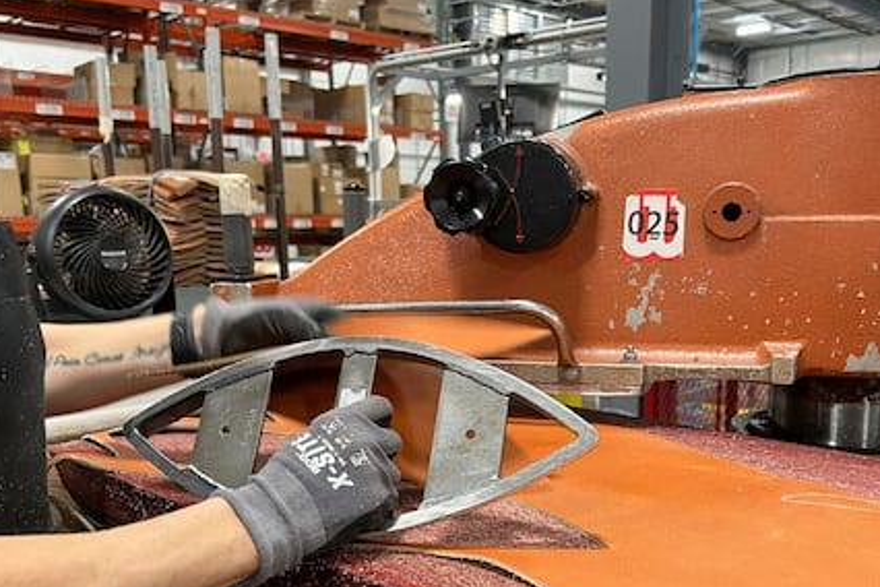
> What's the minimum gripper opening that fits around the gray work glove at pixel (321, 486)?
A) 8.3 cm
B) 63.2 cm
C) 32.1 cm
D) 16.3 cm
A
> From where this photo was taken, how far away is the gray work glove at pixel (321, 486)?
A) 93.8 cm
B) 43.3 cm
A
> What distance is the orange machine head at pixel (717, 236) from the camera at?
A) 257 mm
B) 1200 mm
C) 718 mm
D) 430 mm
B
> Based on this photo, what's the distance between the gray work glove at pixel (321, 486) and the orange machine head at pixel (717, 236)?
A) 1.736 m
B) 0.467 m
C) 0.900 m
B
